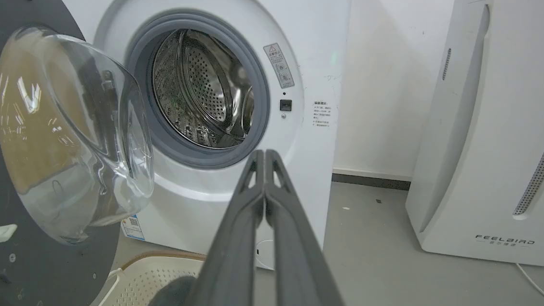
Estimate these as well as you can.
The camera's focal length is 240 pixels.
Assess if point (401,4) is at a larger distance from the camera than point (315,125). Reply YES or NO.
=> YES
What depth does the camera see point (427,244) at? [centimeters] Round it.
=> 71cm
which one closer to camera, point (347,251) or point (407,215)?
=> Point (347,251)
